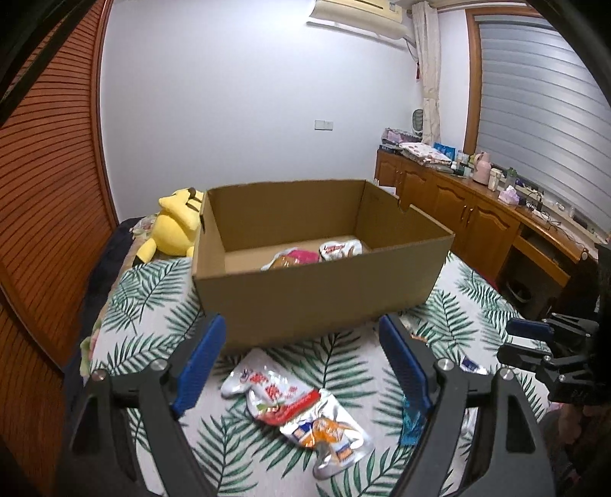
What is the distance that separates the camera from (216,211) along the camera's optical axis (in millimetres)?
380

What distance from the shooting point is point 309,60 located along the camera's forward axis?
58.63 inches

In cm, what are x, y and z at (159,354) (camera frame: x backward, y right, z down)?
(-23.0, -17.8, 12.4)

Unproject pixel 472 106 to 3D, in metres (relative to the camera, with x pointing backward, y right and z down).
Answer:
(-1.267, 1.399, -1.217)

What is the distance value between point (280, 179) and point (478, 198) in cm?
162.4

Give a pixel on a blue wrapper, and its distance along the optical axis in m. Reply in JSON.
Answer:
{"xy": [411, 426], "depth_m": 0.169}

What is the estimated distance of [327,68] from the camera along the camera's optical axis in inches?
61.58

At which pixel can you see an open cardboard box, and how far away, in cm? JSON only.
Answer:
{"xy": [316, 294], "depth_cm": 22.5}

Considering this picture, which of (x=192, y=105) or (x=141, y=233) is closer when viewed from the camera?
(x=141, y=233)

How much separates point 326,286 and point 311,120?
1.995m

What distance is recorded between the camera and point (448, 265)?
420 millimetres

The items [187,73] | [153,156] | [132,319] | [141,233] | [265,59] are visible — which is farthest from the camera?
[153,156]

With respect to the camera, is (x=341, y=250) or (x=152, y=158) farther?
(x=152, y=158)

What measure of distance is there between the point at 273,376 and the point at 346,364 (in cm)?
8.4

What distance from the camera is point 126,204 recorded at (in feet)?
5.454

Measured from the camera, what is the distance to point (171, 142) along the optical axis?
1.546m

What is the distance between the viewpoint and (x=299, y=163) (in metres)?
2.014

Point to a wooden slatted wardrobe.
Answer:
(41, 190)

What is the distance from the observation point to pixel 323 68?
5.102 feet

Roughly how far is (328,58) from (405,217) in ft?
6.601

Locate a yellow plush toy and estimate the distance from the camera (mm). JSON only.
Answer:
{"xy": [177, 227], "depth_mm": 782}
